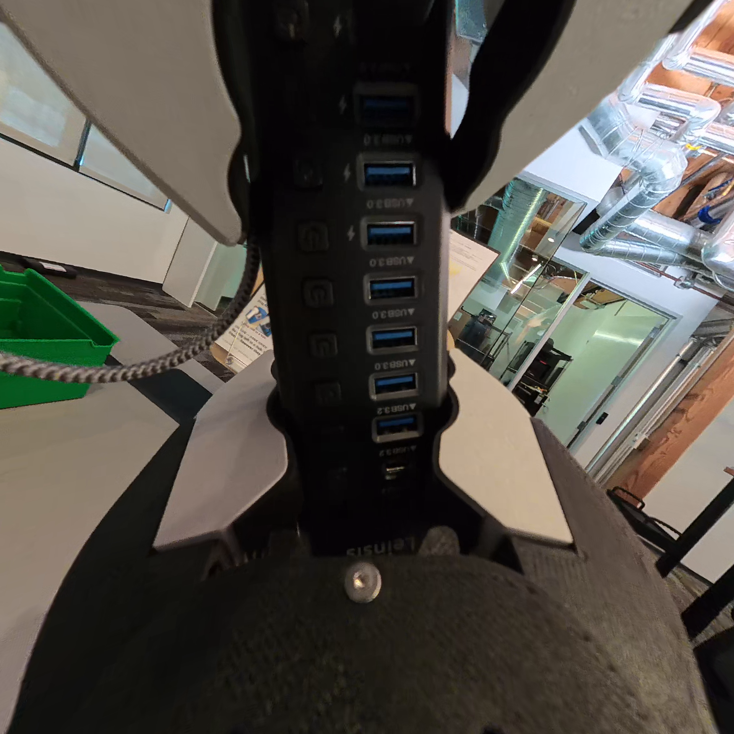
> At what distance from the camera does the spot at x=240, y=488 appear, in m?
0.070 meters
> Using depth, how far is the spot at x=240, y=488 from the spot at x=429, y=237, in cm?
7.7 centimeters
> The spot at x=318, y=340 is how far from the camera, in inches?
3.3 inches
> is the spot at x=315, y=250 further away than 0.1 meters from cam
no
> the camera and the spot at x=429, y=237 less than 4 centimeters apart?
no
